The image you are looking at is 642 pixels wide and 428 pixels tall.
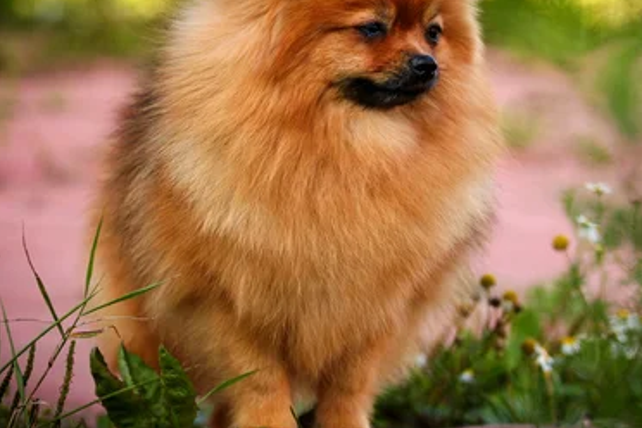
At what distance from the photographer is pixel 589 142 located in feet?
5.32

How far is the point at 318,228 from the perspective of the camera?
304cm

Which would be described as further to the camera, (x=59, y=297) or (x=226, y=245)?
(x=59, y=297)

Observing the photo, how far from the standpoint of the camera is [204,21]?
3.24m

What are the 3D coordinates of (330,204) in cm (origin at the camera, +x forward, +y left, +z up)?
(308, -3, 3)

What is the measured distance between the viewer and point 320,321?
308cm

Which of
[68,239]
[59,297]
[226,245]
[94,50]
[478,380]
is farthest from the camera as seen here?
[94,50]

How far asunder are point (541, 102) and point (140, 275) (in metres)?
2.15

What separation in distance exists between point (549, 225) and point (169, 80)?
4545 millimetres

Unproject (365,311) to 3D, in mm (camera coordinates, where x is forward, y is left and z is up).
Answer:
(3110, -128, -283)

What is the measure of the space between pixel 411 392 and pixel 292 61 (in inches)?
60.7

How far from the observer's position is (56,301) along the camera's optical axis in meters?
5.44

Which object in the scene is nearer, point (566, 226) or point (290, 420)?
point (290, 420)

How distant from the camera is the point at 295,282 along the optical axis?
3.01 metres

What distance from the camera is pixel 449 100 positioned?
10.9 ft

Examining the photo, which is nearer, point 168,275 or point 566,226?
point 168,275

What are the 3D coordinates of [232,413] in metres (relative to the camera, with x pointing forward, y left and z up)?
(3.25, 0.26, -0.60)

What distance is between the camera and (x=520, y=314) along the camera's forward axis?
414 cm

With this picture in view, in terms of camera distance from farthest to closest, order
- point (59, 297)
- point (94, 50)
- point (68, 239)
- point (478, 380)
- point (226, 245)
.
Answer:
point (94, 50) > point (68, 239) > point (59, 297) > point (478, 380) > point (226, 245)

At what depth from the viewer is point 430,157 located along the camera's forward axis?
3261mm

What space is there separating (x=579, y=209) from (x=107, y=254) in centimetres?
185

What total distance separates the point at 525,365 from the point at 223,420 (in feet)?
3.79

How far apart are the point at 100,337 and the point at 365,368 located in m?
1.03
